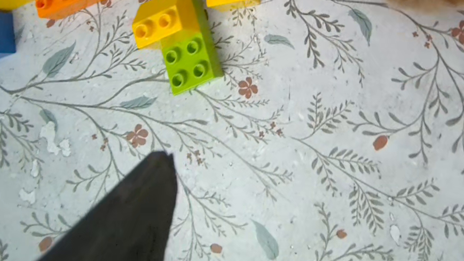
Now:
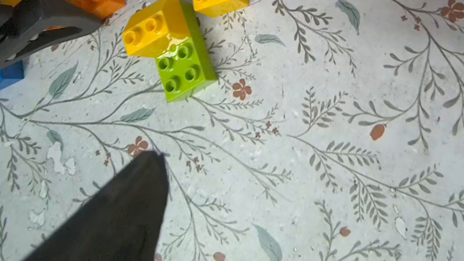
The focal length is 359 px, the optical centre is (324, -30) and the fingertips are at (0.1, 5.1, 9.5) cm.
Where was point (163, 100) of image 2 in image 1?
[165, 90]
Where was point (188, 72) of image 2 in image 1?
[197, 68]
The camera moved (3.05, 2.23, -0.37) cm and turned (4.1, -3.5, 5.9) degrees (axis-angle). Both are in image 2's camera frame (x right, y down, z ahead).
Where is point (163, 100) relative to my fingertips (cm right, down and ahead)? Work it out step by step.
Same point in image 1: (165, 90)
Lens distortion: small
With the camera's turn undone = (165, 90) rotated by (-4.1, 3.5, -5.9) degrees = (201, 131)
Disparity in x = 201 - 163 = 38 px
Pixels from centre = 201 - 324 = -123 px
Depth = (focal length * move right - pixels from centre * move ahead) / disparity = (359 * 3.05 - (-123) * (-0.37)) / 38 = (1094.95 - 45.51) / 38 = 1049.44 / 38 = 27.6 cm
Right of the camera: about -12.4 cm
Down from the camera: about 9.4 cm
Offset = (right, down, depth) - fingertips = (-12.4, 9.4, 27.6) - (0.1, 5.1, 9.5) = (-12.5, 4.3, 18.1) cm
Between the fingers? no
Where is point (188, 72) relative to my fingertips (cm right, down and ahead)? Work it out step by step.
Same point in image 1: (197, 68)
Lens distortion: small
With the camera's turn undone = (197, 68) rotated by (-4.1, 3.5, -5.9) degrees = (231, 106)
Disparity in x = 231 - 188 = 43 px
Pixels from centre = 231 - 324 = -93 px
Depth = (focal length * move right - pixels from centre * move ahead) / disparity = (359 * 3.05 - (-93) * (-0.37)) / 43 = (1094.95 - 34.41) / 43 = 1060.54 / 43 = 24.7 cm
Right of the camera: about -9.3 cm
Down from the camera: about 6.5 cm
Offset = (right, down, depth) - fingertips = (-9.3, 6.5, 24.7) - (0.1, 5.1, 9.5) = (-9.4, 1.4, 15.2) cm
Between the fingers? no
